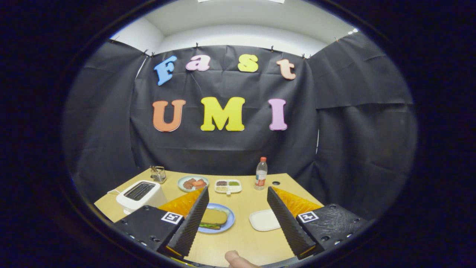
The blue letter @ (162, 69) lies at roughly 797 millimetres from the camera.
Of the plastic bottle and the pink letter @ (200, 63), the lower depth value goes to the plastic bottle.
